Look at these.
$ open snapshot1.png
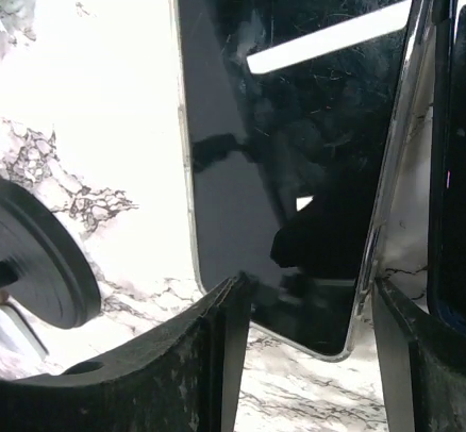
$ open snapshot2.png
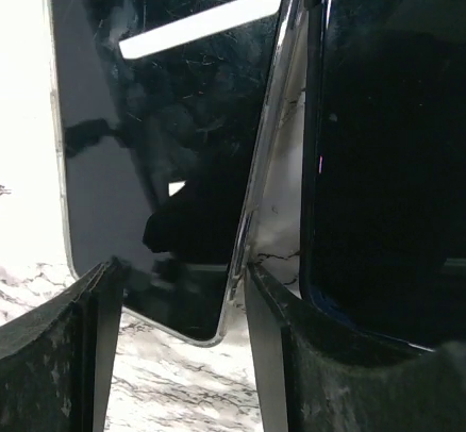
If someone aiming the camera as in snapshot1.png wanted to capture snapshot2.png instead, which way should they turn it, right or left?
right
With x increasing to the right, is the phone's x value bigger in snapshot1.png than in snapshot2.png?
yes
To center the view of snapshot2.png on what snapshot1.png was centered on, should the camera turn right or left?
left
